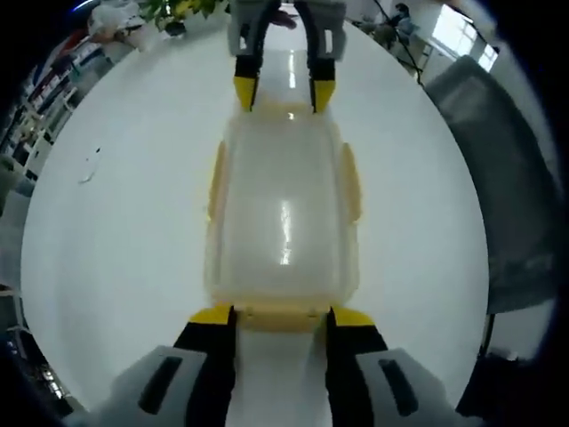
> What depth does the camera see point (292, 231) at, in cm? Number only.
13.6
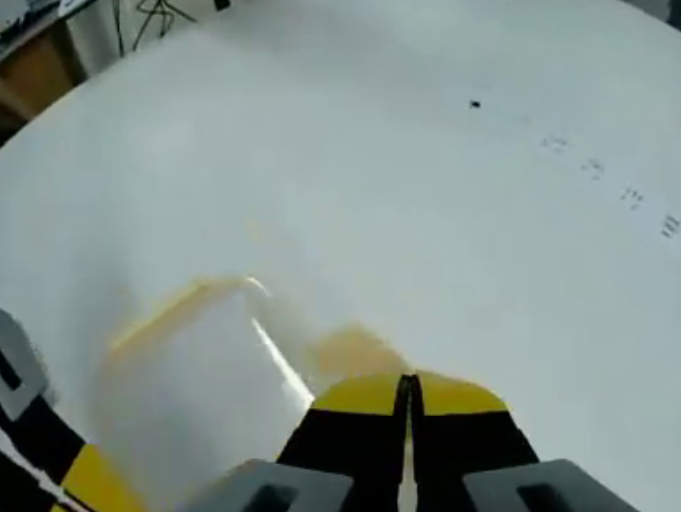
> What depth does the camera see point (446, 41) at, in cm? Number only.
38.9
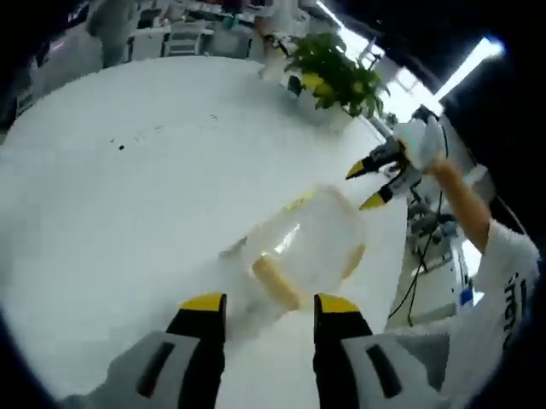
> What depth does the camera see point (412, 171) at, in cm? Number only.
22.5
